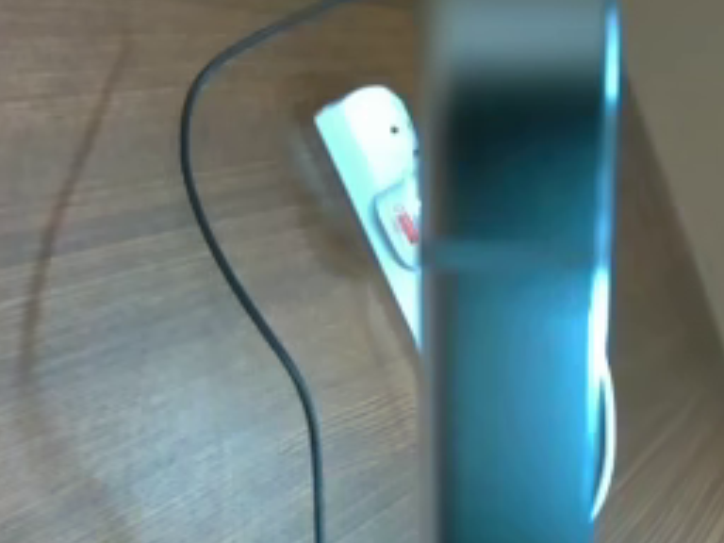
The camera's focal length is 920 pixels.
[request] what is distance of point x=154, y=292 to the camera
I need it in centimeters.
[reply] 43.7
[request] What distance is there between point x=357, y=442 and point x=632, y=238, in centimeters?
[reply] 39.6
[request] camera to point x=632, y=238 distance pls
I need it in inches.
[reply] 31.0
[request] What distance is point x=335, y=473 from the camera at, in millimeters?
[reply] 478
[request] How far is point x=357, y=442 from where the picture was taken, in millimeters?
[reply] 496
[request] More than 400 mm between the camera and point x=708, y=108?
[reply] yes
